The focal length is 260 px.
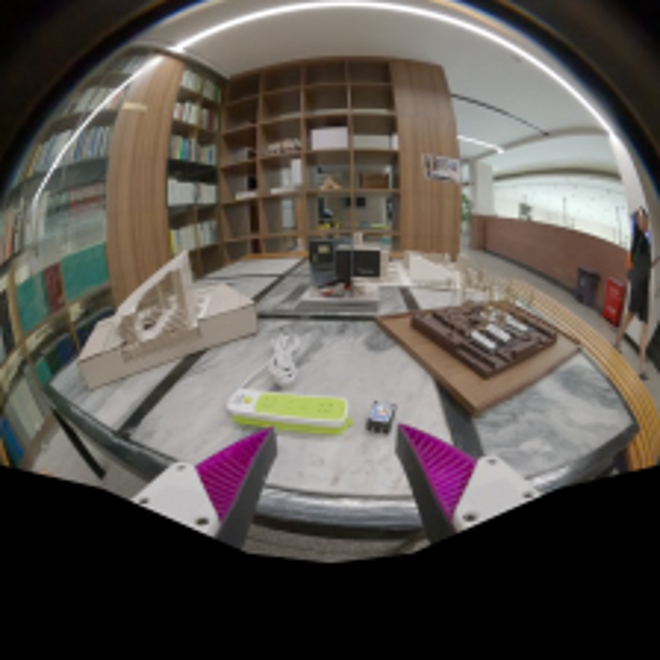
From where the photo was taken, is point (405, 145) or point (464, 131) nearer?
point (405, 145)

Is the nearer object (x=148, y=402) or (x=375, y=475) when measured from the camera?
(x=375, y=475)

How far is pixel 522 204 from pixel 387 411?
7.757 metres

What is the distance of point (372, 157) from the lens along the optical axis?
8.695 ft

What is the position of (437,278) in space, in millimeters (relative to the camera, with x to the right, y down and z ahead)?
(534, -254, 1195)

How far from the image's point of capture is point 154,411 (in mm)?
400

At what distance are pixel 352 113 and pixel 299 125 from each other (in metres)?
0.714

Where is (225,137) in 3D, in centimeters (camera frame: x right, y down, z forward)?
(-137.3, -251.1, 242.4)

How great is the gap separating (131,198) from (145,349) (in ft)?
5.755

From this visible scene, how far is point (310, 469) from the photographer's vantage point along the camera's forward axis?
0.313 m

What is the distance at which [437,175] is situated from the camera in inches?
92.84

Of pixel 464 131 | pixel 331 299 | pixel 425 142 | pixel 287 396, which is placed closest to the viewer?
pixel 287 396

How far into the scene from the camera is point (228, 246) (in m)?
3.119

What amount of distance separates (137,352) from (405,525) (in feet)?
2.150

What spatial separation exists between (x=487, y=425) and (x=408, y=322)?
0.423 m

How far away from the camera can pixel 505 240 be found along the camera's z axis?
17.439 ft

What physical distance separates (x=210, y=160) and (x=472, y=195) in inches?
266.36

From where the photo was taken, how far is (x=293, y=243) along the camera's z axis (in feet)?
12.897

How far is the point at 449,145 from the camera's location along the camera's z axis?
2.173m

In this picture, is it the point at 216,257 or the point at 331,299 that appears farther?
the point at 216,257

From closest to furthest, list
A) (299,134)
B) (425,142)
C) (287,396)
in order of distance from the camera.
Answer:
(287,396)
(425,142)
(299,134)

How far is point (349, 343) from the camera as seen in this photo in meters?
0.645

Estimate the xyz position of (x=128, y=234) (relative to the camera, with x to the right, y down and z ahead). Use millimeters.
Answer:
(-1580, -742, 1421)
